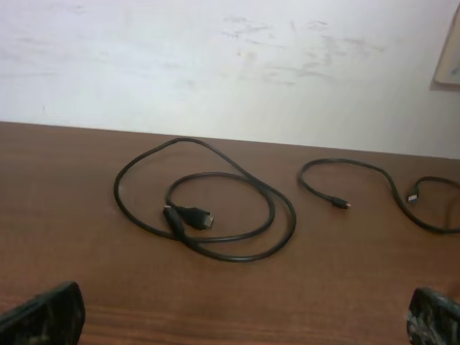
the smaller plug near (197, 217) lateral offset	left by 6.2 cm
the smaller plug near (197, 217) distance to camera	39.1 cm
